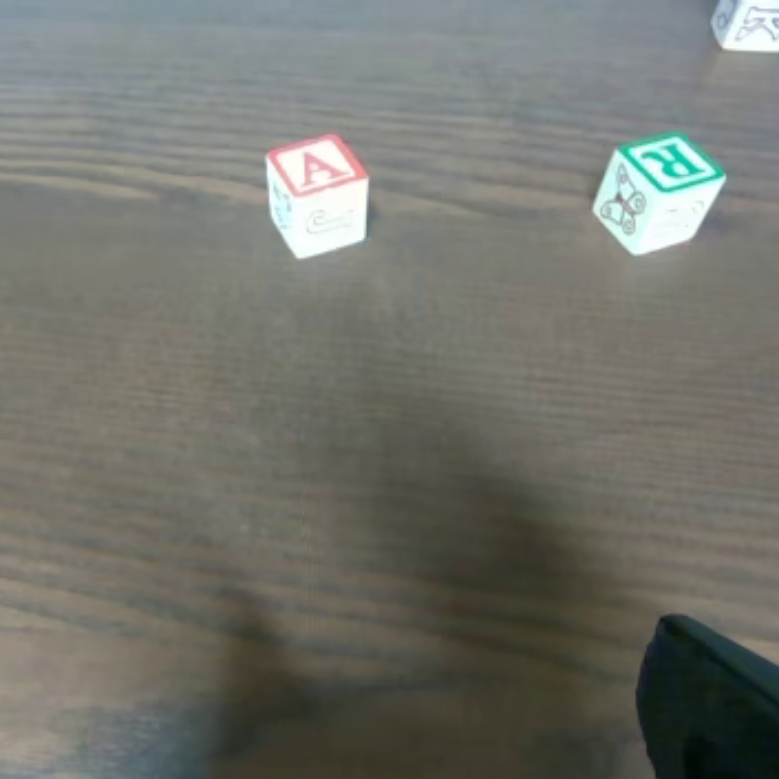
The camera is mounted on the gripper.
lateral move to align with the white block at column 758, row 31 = Right by 223 millimeters
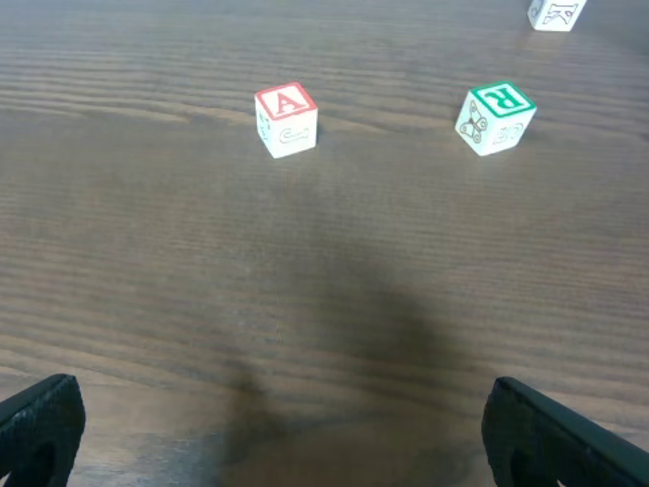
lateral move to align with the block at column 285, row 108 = Right by 4 millimeters
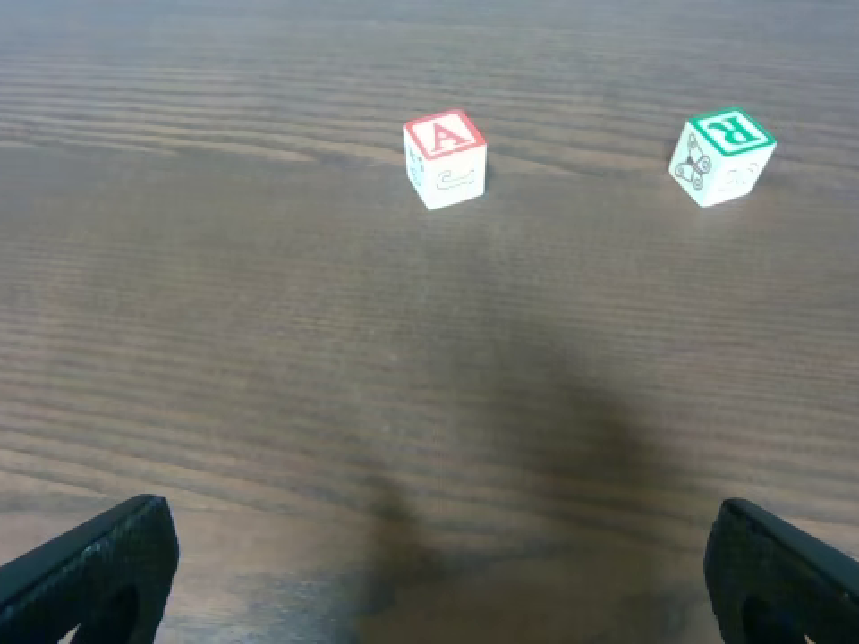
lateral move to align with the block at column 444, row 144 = Right by 4 millimeters
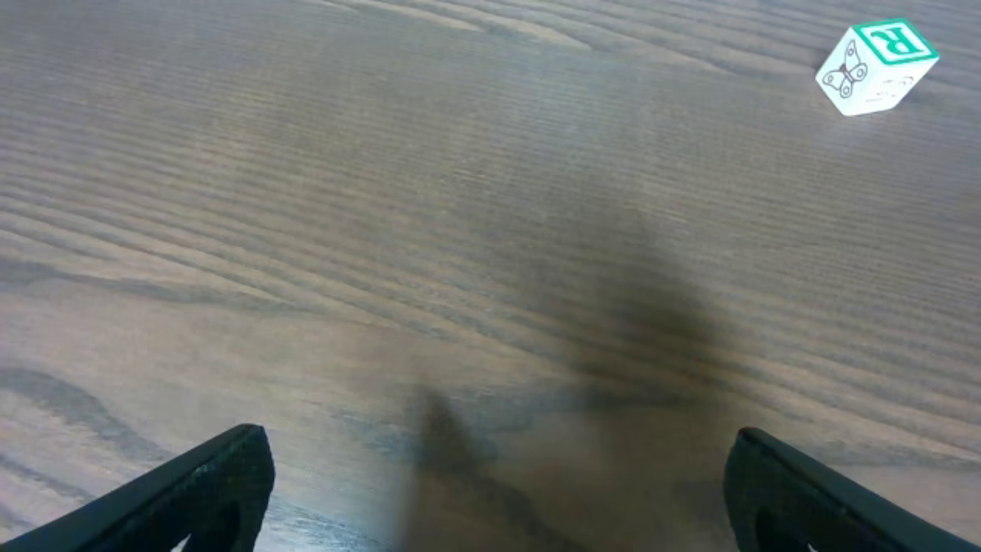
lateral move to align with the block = Right by 177 millimeters
